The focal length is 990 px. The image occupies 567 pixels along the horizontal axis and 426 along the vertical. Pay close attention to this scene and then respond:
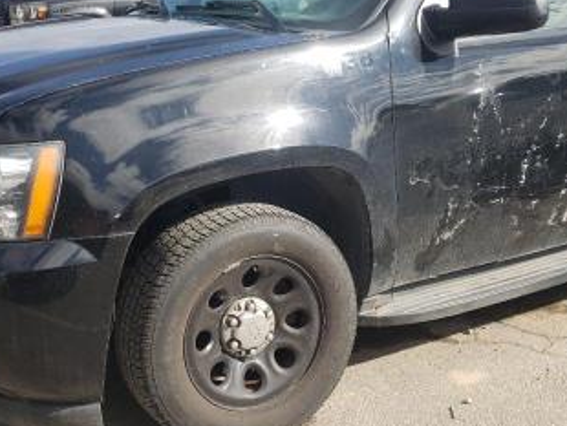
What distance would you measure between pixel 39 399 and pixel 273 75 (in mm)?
1237

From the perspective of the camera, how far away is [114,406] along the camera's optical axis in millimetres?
3698

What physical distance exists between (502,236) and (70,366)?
5.85 feet

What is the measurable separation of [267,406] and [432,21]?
4.81 ft

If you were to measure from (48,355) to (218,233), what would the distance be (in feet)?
2.03

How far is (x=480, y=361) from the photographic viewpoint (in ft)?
13.5

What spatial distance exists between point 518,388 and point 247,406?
114 cm

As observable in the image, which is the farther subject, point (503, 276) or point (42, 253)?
point (503, 276)

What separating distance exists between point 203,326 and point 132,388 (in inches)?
11.5

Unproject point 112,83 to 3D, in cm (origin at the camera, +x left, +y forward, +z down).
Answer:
(52, 300, -39)

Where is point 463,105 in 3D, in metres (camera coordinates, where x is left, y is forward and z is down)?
(-0.66, 3.61, -0.39)

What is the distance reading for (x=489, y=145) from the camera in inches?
146

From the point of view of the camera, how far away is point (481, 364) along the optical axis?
13.3 ft

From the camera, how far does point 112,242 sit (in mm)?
2929

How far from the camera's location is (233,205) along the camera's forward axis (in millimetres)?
3230

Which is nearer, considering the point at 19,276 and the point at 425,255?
the point at 19,276

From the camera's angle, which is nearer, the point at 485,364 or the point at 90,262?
the point at 90,262

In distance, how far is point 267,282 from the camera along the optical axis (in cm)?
328

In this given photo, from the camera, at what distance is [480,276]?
3.90m

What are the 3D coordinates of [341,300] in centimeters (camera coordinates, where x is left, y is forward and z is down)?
(-20, 338, 30)

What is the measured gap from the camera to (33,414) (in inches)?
119
